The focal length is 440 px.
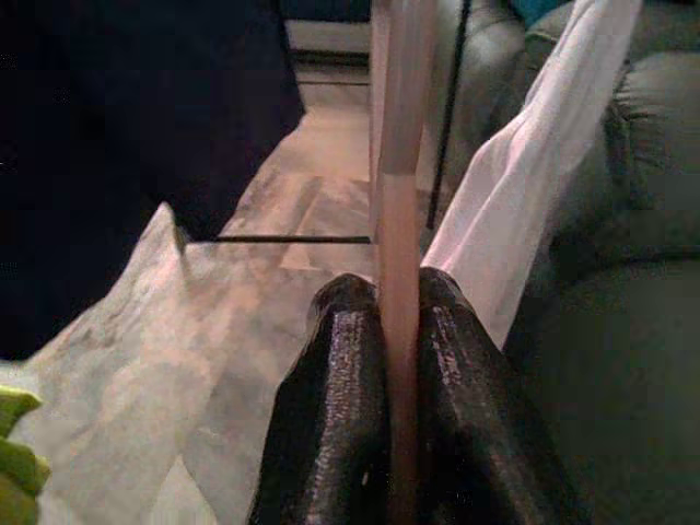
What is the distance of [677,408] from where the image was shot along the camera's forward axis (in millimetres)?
435

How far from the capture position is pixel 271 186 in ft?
3.740

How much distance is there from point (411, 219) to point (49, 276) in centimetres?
23.5

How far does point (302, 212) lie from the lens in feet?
3.592

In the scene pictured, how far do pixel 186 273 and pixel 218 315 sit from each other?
12.8 cm

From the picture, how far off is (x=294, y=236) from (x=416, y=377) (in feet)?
3.172

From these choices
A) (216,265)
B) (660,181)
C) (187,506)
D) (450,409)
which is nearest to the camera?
(450,409)

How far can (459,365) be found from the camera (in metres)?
0.063

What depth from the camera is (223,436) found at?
759 mm

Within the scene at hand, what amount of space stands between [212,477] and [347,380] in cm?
77.4

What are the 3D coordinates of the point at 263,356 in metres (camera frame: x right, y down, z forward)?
(-0.169, 0.191, 0.857)

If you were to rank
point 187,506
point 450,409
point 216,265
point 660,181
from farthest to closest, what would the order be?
point 216,265
point 187,506
point 660,181
point 450,409

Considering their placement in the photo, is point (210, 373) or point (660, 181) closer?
point (660, 181)

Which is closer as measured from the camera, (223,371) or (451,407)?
(451,407)

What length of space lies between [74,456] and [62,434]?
0.149ft

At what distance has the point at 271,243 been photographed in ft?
3.362

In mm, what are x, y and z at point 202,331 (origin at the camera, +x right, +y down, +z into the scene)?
(-292, 148, 874)

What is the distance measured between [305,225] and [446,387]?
1.019 metres

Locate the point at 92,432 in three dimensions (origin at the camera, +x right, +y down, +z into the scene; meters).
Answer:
(-0.434, 0.295, 0.741)

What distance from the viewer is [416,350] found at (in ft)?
0.233

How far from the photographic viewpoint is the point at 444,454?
2.30 inches

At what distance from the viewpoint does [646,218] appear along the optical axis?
47.1 cm
